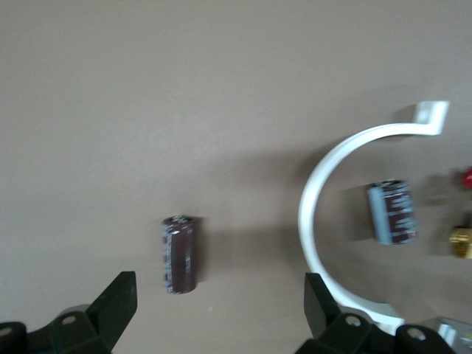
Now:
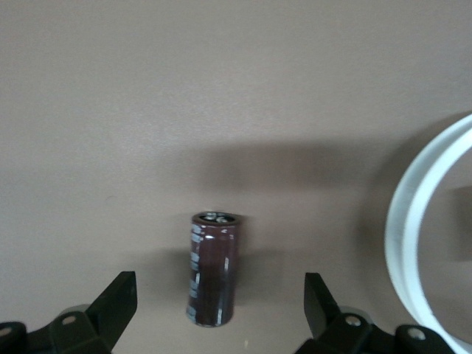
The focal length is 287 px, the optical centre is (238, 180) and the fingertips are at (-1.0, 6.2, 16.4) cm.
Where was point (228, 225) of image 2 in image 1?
[188, 223]
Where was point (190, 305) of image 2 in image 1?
[164, 280]
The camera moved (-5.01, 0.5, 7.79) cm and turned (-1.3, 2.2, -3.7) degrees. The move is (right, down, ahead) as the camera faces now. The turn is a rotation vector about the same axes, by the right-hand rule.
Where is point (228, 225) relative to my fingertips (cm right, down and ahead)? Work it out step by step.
Match in image 1: (188, 223)
Lens distortion: small
With the camera's turn undone = (188, 223) rotated by (1.3, -2.2, 3.7) degrees = (174, 213)
Disparity in x = 174 − 228 = -54 px
Pixels from centre = 174 − 238 = -64 px
Depth = (focal length × move right − pixels from centre × move ahead) / disparity = (287 × (-5.01) − (-64) × 7.79) / (-54) = (-1437.87 − (-498.56)) / (-54) = -939.31 / (-54) = 17.4 cm
Right of the camera = (x − centre x) × depth / focal length = (228 − 238) × 17.4 / 287 = -0.6 cm
Down from the camera = (y − centre y) × depth / focal length = (225 − 180) × 17.4 / 287 = 2.7 cm
From the fingertips = (right, down, depth) − fingertips = (-0.6, 2.7, 17.4) − (-1.0, 6.2, 16.4) = (0.4, -3.5, 1.0) cm
Between the fingers? no
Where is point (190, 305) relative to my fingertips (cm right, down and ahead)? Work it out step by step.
Match in image 1: (164, 280)
Lens distortion: small
With the camera's turn undone = (164, 280) rotated by (1.3, -2.2, 3.7) degrees = (147, 268)
Disparity in x = 147 − 190 = -43 px
Pixels from centre = 147 − 238 = -91 px
Depth = (focal length × move right − pixels from centre × move ahead) / disparity = (287 × (-5.01) − (-91) × 7.79) / (-43) = (-1437.87 − (-708.89)) / (-43) = -728.98 / (-43) = 17.0 cm
Right of the camera = (x − centre x) × depth / focal length = (190 − 238) × 17.0 / 287 = -2.8 cm
Down from the camera = (y − centre y) × depth / focal length = (305 − 180) × 17.0 / 287 = 7.4 cm
From the fingertips = (right, down, depth) − fingertips = (-2.8, 7.4, 17.0) − (-1.0, 6.2, 16.4) = (-1.8, 1.2, 0.6) cm
Between the fingers? maybe
